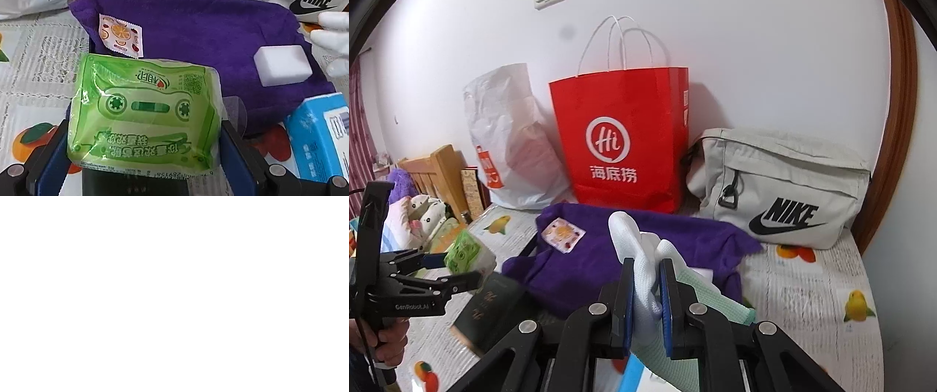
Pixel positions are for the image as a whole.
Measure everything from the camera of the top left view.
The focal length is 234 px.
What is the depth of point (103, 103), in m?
0.102
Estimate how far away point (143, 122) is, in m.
0.099
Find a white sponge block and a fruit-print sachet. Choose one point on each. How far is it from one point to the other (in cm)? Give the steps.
White sponge block: pixel (283, 64), depth ≈ 27.5 cm
Fruit-print sachet: pixel (120, 35), depth ≈ 30.0 cm
Difference across the image ≈ 22.2 cm
Depth difference = 30.0 - 27.5 = 2.5 cm
Total distance = √(difference across the image² + depth difference²) = √(22.2² + 2.5²) = 22.3 cm
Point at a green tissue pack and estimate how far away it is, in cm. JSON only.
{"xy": [144, 115], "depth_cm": 10.0}
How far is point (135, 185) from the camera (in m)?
0.149
